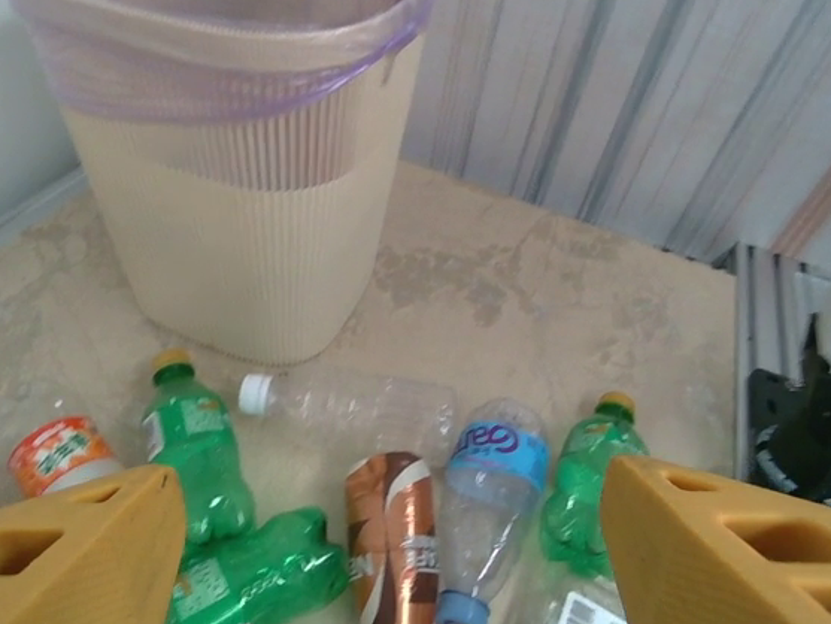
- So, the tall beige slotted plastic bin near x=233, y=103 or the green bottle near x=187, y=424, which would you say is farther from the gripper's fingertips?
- the green bottle
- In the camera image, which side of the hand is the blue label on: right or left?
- right
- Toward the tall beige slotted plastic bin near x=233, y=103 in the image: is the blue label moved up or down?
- up
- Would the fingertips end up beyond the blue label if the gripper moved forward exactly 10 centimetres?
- no
